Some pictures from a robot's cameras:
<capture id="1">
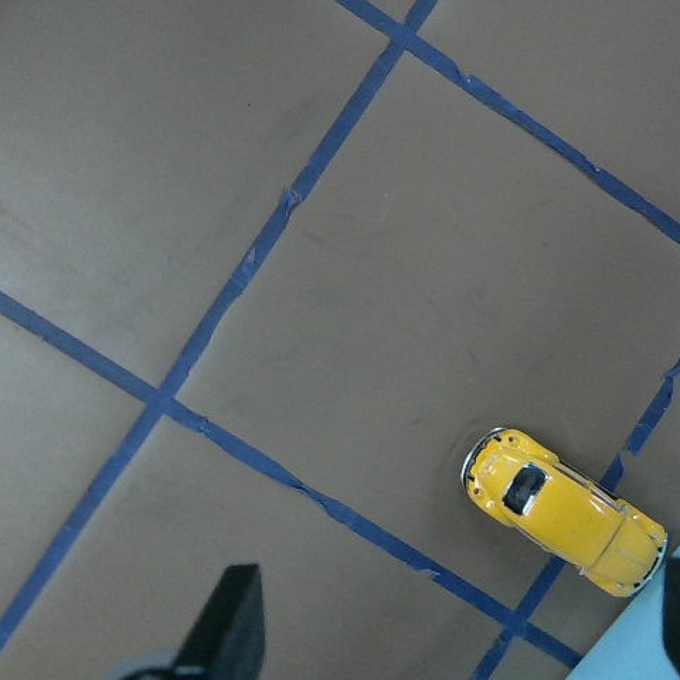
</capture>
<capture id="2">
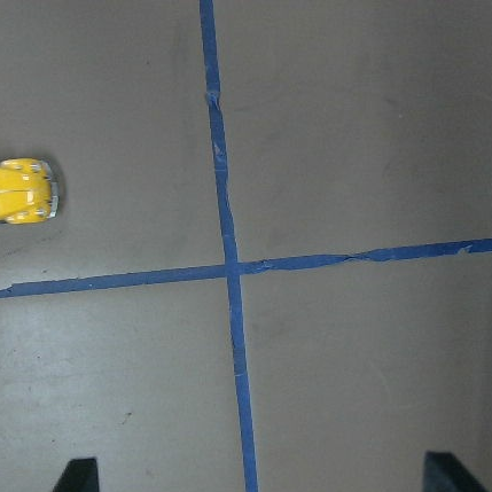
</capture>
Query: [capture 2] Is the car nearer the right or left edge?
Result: left
